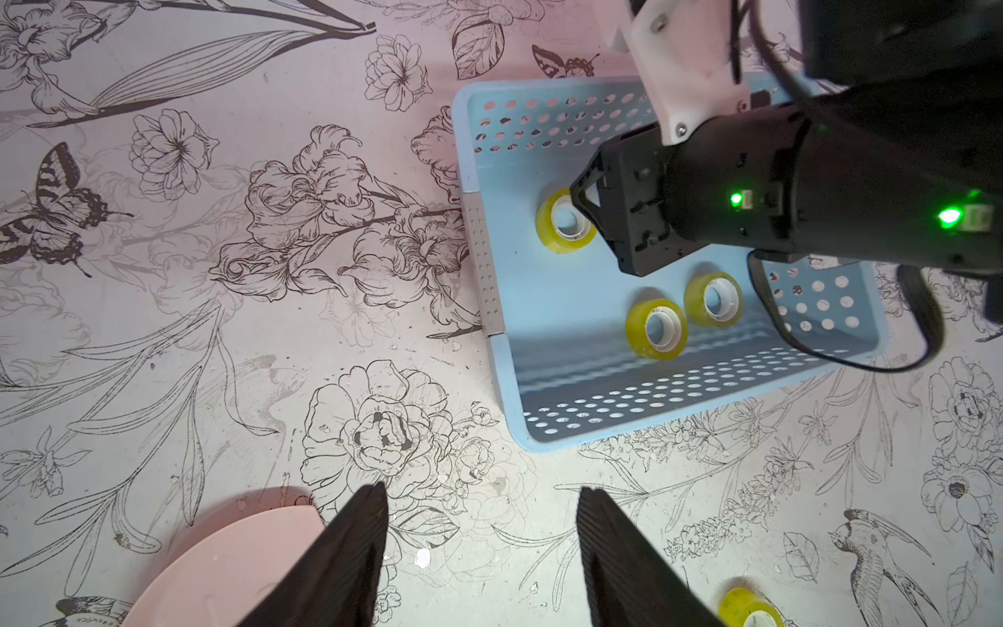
Can you tell how far the small glossy yellow tape roll at [663, 310] is from the camera? Answer in a sentence. Answer: The distance between the lens and the small glossy yellow tape roll at [663, 310] is 0.298 m.
How wide is the small glossy yellow tape roll at [663, 310] where the fingers would close on it? Answer in a sentence. Answer: A grasp on the small glossy yellow tape roll at [663, 310] requires a jaw opening of about 0.052 m.
